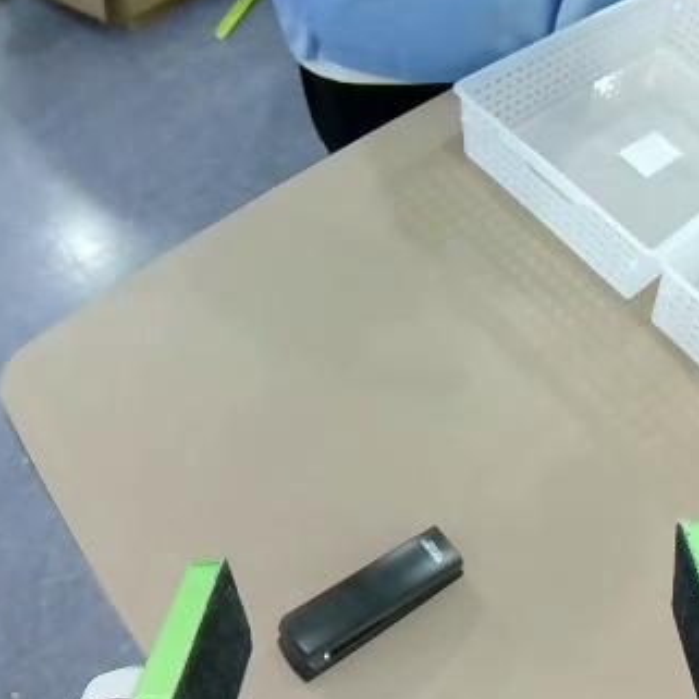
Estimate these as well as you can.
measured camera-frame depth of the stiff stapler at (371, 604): 43.3 cm.
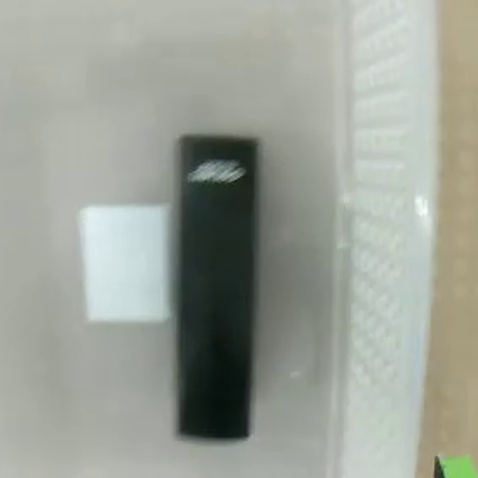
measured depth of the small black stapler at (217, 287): 21.5 cm.
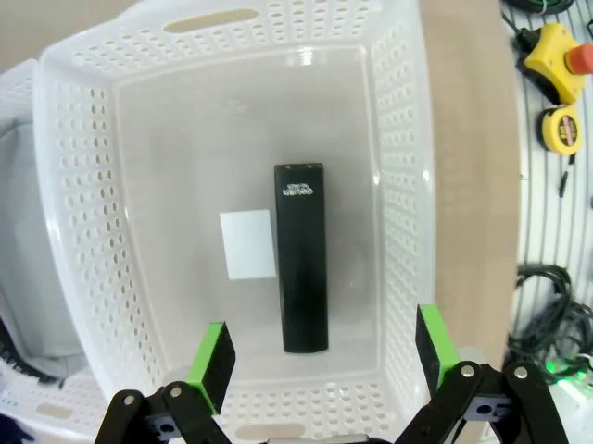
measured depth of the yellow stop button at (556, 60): 27.0 cm.
